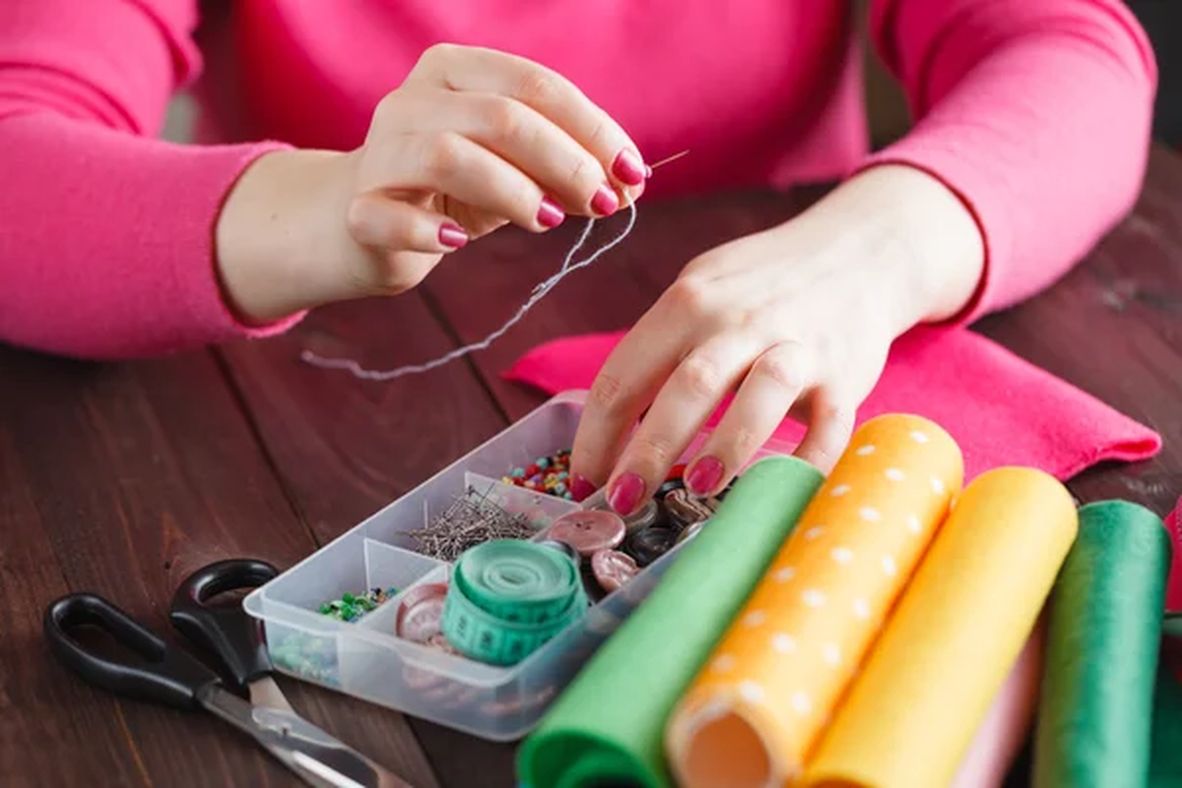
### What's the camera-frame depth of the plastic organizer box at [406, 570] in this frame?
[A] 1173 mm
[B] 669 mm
[B]

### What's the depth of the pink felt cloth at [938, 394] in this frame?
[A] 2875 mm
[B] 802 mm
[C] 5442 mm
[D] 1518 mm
[B]

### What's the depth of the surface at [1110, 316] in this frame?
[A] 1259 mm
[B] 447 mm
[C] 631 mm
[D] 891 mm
[D]

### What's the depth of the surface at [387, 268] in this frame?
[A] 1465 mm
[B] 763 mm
[B]

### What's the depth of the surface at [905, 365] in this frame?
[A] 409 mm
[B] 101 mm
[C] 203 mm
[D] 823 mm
[D]

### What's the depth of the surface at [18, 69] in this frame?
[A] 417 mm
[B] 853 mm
[B]

